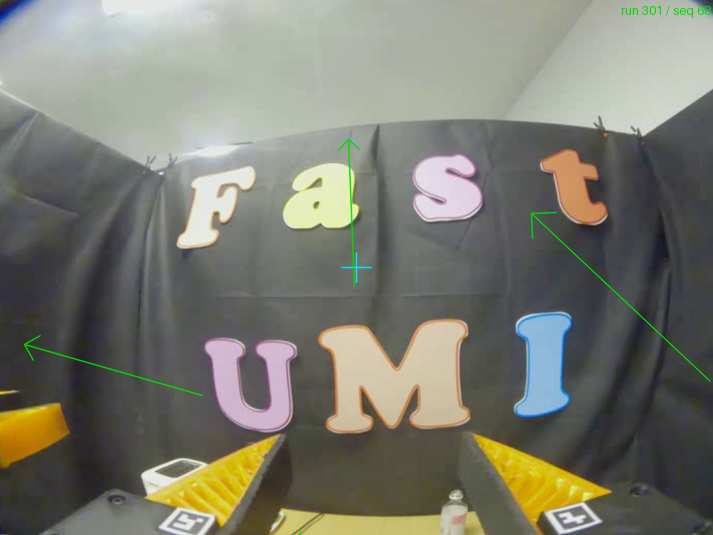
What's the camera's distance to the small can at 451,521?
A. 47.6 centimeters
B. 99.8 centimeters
A
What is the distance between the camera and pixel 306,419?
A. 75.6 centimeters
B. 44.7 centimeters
A
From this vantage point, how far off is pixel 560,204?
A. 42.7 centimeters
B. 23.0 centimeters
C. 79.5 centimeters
C
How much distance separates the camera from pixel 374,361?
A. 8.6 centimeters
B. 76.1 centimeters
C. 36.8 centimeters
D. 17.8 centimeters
B
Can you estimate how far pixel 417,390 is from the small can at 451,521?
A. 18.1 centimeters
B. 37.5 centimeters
B
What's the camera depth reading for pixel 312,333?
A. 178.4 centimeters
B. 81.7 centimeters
B
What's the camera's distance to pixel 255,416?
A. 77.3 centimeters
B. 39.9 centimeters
A
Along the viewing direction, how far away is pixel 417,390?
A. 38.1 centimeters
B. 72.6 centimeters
B
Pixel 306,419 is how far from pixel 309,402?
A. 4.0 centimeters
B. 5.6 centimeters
B
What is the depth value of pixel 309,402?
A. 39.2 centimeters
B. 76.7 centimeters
B
